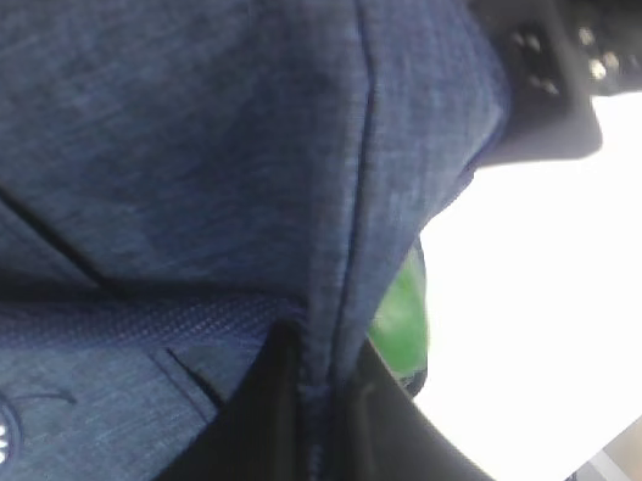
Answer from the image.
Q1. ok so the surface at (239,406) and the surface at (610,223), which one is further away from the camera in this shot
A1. The surface at (610,223).

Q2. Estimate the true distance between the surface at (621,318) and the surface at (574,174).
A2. Approx. 10.1 cm.

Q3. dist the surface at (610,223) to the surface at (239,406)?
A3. Approx. 35.6 cm.

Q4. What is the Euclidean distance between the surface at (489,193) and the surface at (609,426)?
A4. Approx. 17.9 cm.

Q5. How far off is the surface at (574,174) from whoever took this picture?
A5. Approx. 37.2 cm.

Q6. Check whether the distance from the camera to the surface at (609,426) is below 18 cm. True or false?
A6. False.

